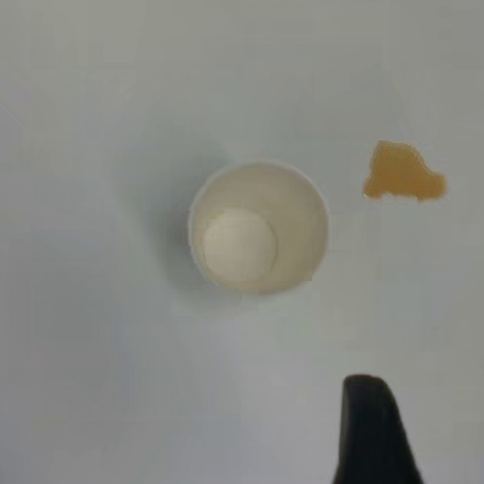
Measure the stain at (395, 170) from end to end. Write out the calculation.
Real size ≈ 5.6 cm
Endpoints: (371, 169), (437, 172)
Size in pixels = √((437 - 371)² + (172 - 169)²) = 66 px
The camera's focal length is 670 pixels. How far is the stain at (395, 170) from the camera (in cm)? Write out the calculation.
Depth = focal length · real size / size in pixels = 670 · 5.6 / 66 = 56.8 cm
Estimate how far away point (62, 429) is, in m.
0.507
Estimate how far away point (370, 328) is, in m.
0.544
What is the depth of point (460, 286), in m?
0.557
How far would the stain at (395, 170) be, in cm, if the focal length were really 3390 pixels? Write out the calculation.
Depth = focal length · real size / size in pixels = 3390 · 5.6 / 66 = 287.6 cm
